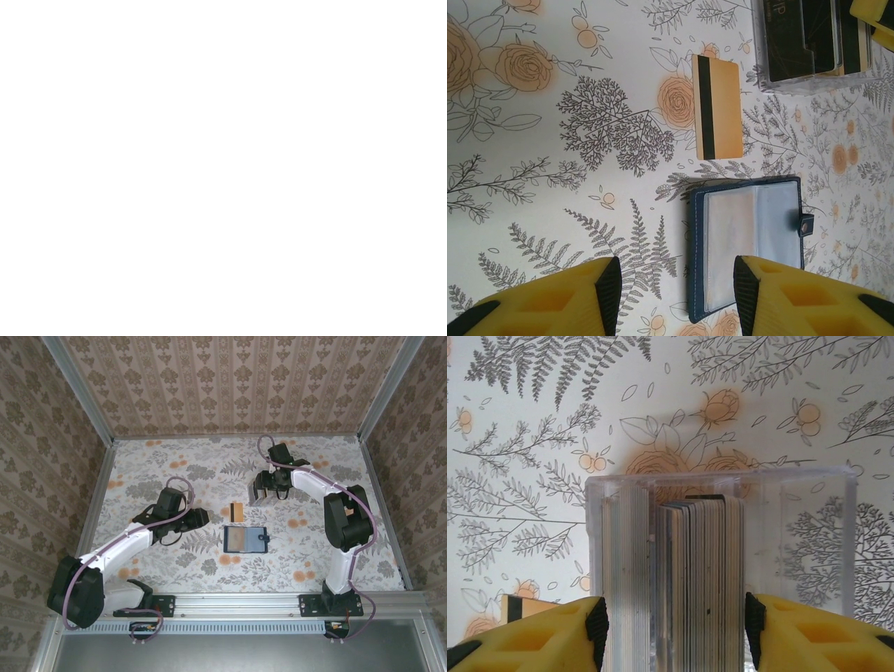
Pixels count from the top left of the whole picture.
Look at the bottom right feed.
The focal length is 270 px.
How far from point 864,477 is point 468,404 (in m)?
0.257

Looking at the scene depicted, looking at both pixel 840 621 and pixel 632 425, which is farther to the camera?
pixel 632 425

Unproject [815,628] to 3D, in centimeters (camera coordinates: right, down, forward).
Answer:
(3.7, 3.3, 7.1)

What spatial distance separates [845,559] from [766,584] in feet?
0.133

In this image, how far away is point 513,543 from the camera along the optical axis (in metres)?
0.188

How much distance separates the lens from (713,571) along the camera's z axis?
9.3 cm

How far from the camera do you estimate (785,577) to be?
143 mm

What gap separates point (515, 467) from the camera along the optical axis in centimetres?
18.6

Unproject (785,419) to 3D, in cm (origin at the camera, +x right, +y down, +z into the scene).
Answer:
(5.9, -4.4, 14.1)

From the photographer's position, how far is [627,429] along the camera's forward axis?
0.164m

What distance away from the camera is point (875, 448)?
5.14 inches

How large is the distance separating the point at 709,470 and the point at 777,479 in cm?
3.6

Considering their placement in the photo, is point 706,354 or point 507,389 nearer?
point 706,354

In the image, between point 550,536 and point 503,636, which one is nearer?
point 503,636

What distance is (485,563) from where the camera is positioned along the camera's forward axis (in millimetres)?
194

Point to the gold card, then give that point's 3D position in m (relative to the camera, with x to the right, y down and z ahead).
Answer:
(520, 606), at (-0.105, 0.071, 0.187)

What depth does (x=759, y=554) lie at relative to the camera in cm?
14.6
